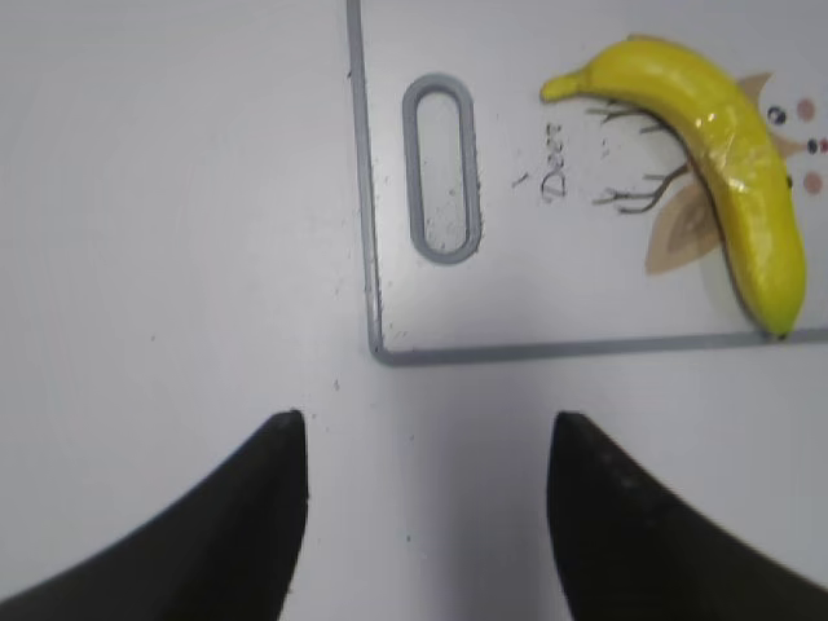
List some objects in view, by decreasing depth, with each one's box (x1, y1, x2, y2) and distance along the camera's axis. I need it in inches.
1. white cutting board: [362, 0, 828, 357]; 14.0 in
2. yellow banana: [541, 38, 807, 336]; 12.6 in

